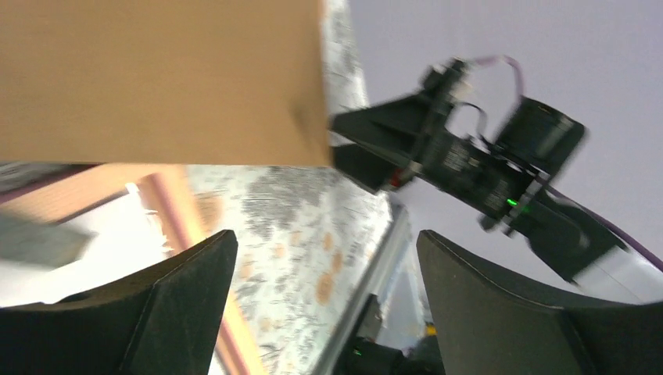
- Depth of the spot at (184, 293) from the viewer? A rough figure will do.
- 10 centimeters.
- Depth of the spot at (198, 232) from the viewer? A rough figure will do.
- 23 centimeters.
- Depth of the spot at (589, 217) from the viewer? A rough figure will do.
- 30 centimeters.
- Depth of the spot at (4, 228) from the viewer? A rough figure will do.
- 14 centimeters.
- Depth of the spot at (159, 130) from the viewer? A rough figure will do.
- 22 centimeters.
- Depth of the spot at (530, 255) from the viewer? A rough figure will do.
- 63 centimeters.
